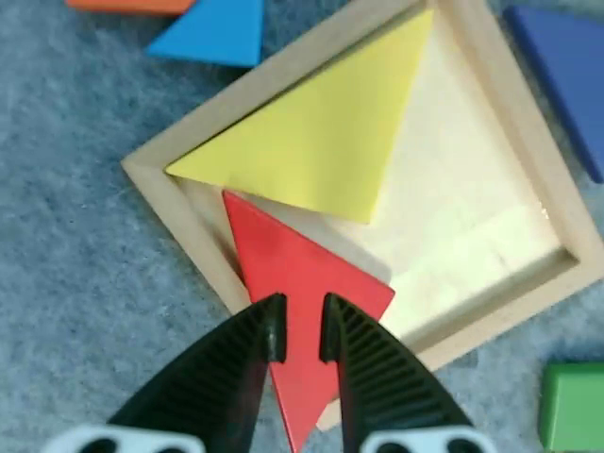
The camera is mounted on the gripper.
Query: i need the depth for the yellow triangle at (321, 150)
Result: 134 mm
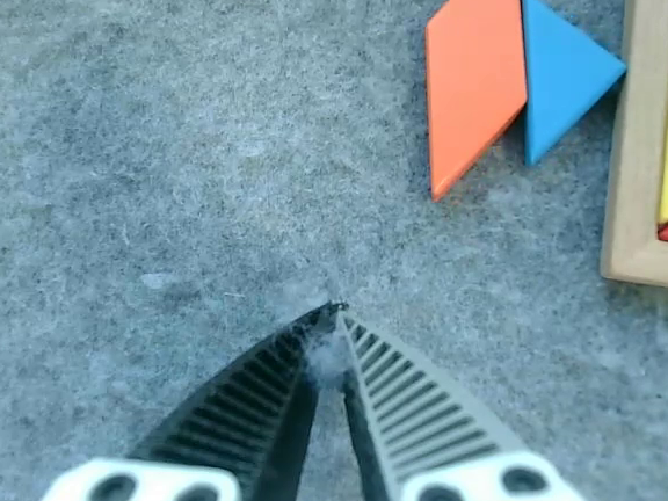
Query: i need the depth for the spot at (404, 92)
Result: 147 mm
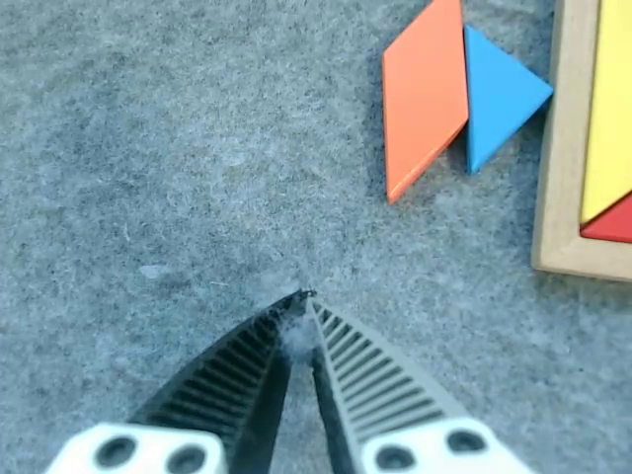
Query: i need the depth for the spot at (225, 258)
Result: 148 mm
